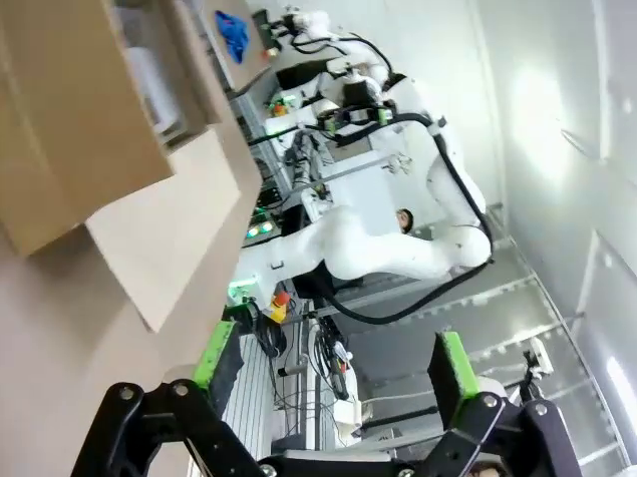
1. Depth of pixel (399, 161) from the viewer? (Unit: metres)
about 2.85 meters
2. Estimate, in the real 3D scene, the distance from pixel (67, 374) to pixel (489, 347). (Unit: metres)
about 2.93 meters
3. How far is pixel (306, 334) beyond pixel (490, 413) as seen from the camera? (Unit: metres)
about 1.13 meters
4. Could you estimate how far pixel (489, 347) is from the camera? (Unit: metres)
about 2.61 meters
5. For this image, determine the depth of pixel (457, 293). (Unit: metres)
about 3.14 meters
